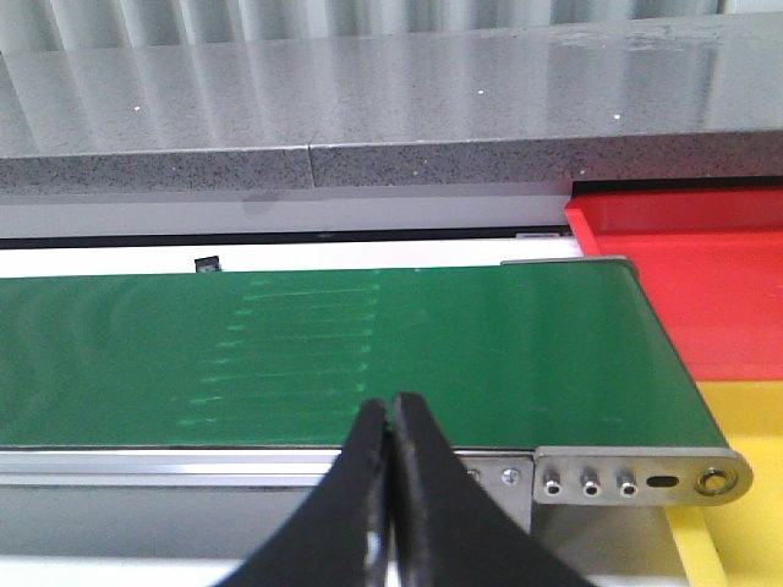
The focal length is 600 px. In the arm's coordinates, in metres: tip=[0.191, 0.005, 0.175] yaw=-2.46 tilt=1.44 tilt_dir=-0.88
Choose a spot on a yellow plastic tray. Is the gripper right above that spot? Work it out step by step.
Yellow plastic tray: pixel (729, 544)
Going straight down, the gripper lands: below the picture
Offset right in the picture ≈ 0.132 m
Offset up in the picture ≈ 0.095 m
Picture right, in the arm's axes = (cos(yaw), sin(yaw)) = (cos(-2.46), sin(-2.46)) = (-0.777, -0.630)
Picture up, in the arm's axes = (-sin(yaw), cos(yaw)) = (0.630, -0.777)
Move = offset right * picture right + offset up * picture up = 0.132 * (-0.777, -0.630) + 0.095 * (0.630, -0.777) = (-0.043, -0.157) m
Goal = tip + move = (0.191, 0.005) + (-0.043, -0.157) = (0.148, -0.152) m
Length of the move = sqrt((-0.043)^2 + (-0.157)^2) = 0.163 m
Lined up (within 0.02 m)? 0.163 >= 0.02, so no
